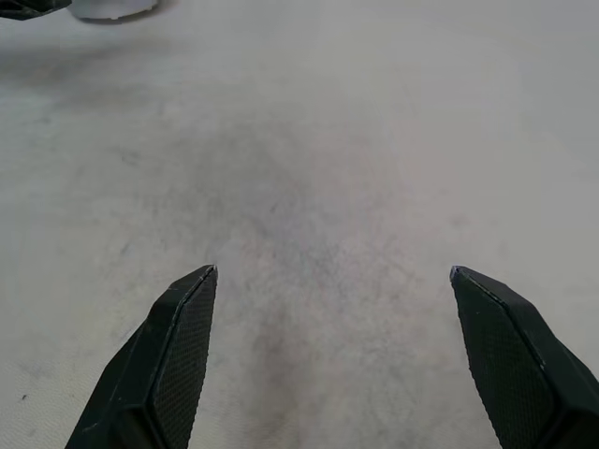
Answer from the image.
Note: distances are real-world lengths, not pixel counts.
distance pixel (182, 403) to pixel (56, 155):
20.0 centimeters
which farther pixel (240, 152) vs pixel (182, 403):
Pixel (240, 152)
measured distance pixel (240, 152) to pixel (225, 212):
5.0 centimeters
